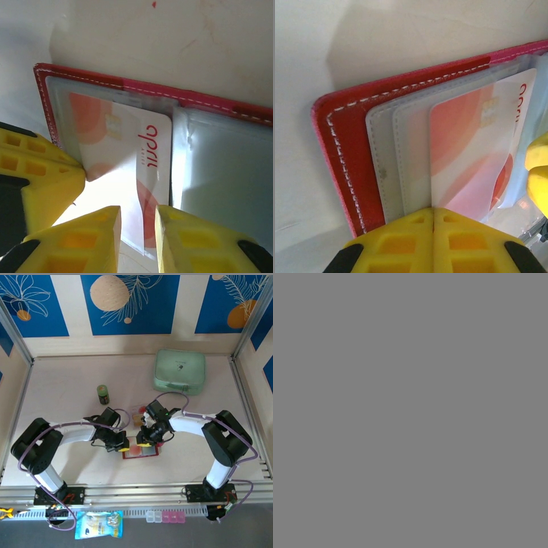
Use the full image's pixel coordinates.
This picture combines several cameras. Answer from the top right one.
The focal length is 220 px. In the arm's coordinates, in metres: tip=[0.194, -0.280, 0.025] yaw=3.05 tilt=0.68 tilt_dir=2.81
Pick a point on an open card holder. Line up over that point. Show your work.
Open card holder: pixel (341, 153)
Spot straight below the gripper: (422, 206)
Error right in the image ≈ -0.026 m
Error up in the image ≈ 0.046 m
Image right, in the arm's axes = (cos(yaw), sin(yaw)) = (cos(3.05), sin(3.05)) = (-0.996, 0.091)
Image up, in the arm's axes = (-sin(yaw), cos(yaw)) = (-0.091, -0.996)
Move = error right · image right + error up · image up = -0.026 · (-0.996, 0.091) + 0.046 · (-0.091, -0.996) = (0.022, -0.048) m
Goal = tip + move = (0.194, -0.280) + (0.022, -0.048) = (0.216, -0.328) m
Distance to move = √(0.022² + (-0.048)²) = 0.053 m
Lined up before the move (within 0.02 m)? 0.053 ≥ 0.02, so no
